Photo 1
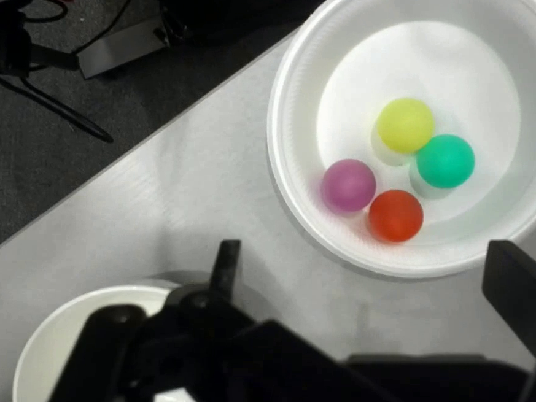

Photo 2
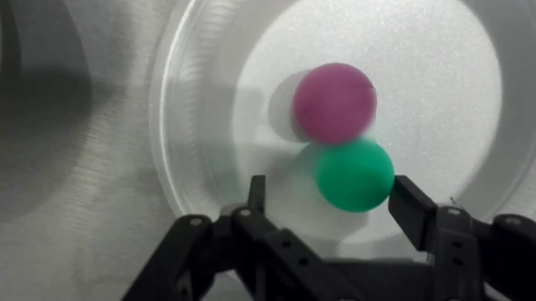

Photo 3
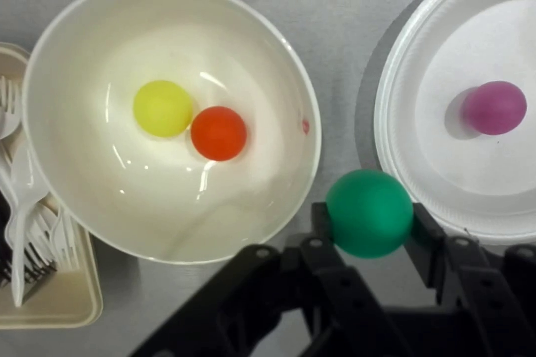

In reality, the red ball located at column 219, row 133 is 3.9 cm wide.
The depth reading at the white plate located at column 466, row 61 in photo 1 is 33.6 cm.
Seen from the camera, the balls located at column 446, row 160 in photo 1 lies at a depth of 31.6 cm.
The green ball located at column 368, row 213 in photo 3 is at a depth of 15.0 cm.
